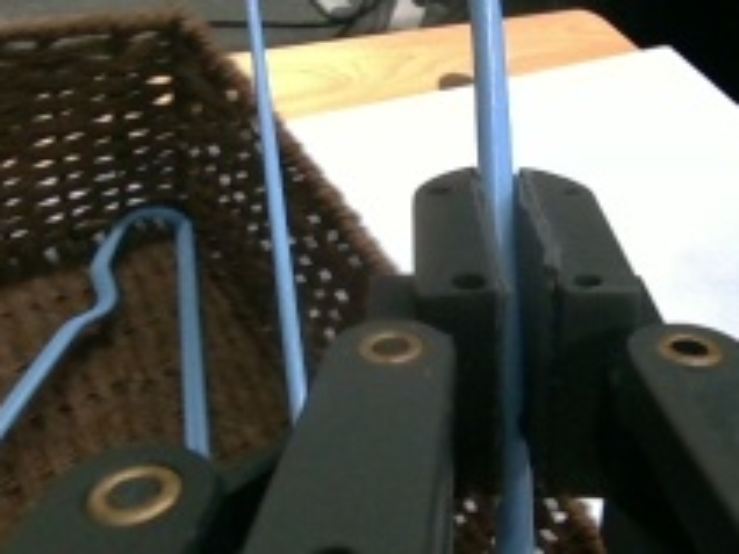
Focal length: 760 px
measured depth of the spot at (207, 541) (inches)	2.4
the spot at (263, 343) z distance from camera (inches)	14.3
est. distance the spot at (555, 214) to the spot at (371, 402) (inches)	1.8
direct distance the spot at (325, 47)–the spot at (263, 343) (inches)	12.5
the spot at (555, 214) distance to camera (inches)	4.0
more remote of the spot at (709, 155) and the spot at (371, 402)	spot at (709, 155)
